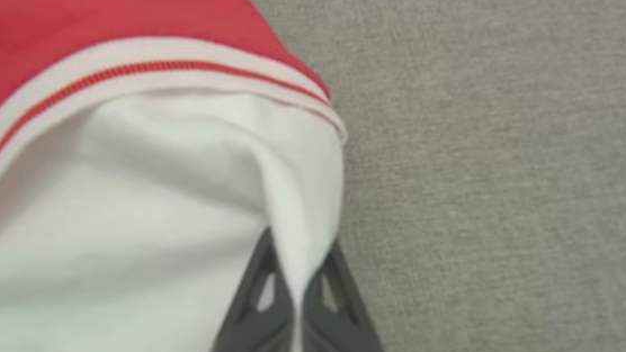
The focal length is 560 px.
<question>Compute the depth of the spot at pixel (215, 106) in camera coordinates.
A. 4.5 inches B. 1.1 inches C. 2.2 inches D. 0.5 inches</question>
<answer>A</answer>
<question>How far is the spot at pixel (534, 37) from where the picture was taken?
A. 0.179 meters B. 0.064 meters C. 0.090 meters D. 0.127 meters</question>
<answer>A</answer>
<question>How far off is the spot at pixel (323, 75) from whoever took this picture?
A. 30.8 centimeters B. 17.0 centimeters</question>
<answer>B</answer>
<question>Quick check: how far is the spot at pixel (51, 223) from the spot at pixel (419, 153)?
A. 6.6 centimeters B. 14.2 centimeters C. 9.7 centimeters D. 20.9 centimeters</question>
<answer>C</answer>
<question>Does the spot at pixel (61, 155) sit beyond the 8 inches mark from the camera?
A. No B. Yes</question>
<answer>A</answer>
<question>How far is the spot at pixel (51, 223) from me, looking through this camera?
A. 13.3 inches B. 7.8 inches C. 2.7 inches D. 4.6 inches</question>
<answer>D</answer>
